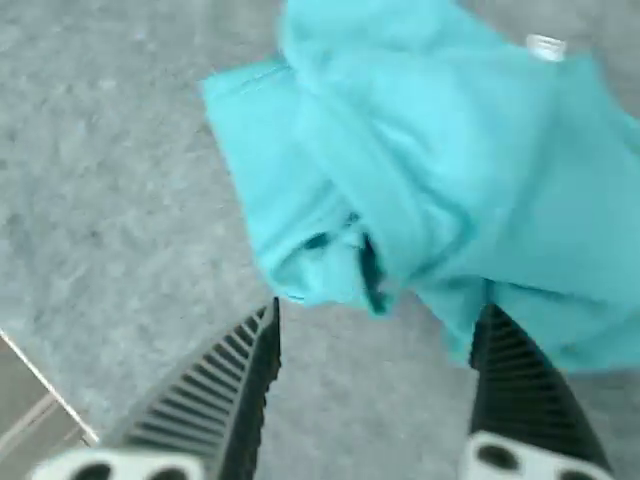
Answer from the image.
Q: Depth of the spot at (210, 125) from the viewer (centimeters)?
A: 22.7 centimeters
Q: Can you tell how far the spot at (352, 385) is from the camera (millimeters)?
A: 225 millimeters
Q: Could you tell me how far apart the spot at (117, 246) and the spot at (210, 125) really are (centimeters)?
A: 8.0 centimeters
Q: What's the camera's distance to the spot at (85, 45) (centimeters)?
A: 23.2 centimeters
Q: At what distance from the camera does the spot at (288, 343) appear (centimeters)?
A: 22.6 centimeters
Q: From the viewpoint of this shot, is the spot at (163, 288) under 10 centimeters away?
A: no
